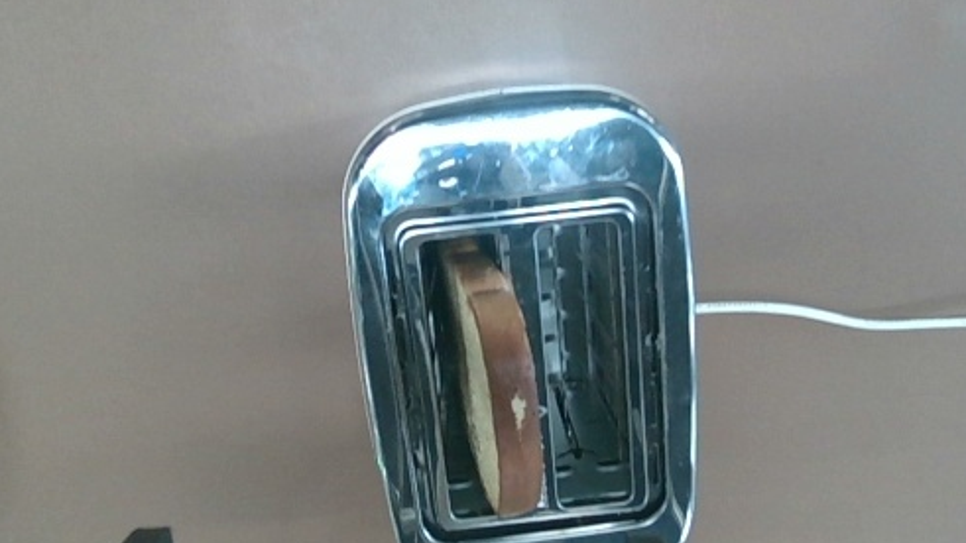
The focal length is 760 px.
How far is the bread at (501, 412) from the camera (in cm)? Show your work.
Actual size ≈ 11.5 cm
Endpoints: (479, 250), (516, 513)
Size in pixels = √((516 − 479)² + (513 − 250)²) = 266 px
Depth = focal length × actual size / size in pixels = 760 × 11.5 / 266 = 32.9 cm
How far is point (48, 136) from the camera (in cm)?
50.1
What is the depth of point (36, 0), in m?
0.481
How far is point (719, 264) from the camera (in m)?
0.529
